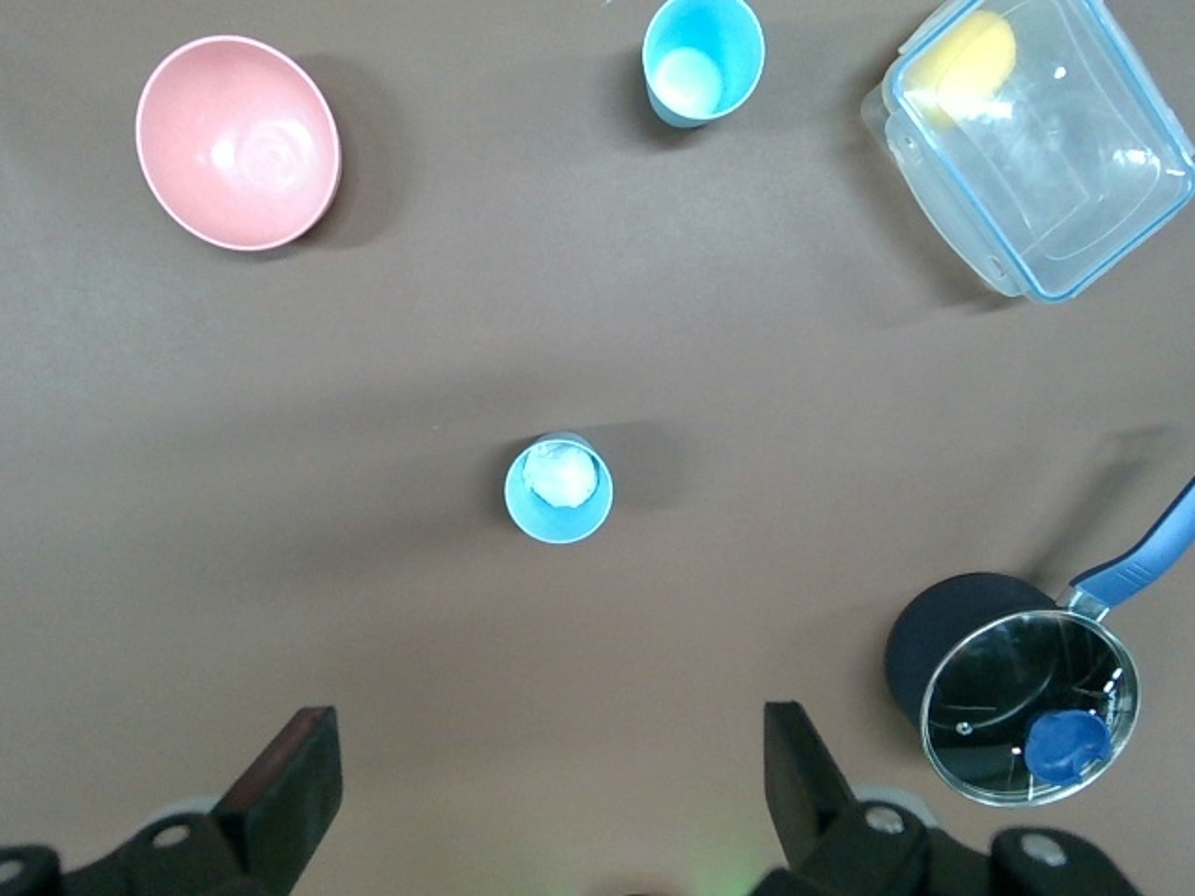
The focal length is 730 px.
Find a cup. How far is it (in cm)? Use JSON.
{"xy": [557, 484], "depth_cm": 56.8}
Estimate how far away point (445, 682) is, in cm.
62.9
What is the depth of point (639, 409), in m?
0.578
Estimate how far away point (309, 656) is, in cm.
62.1
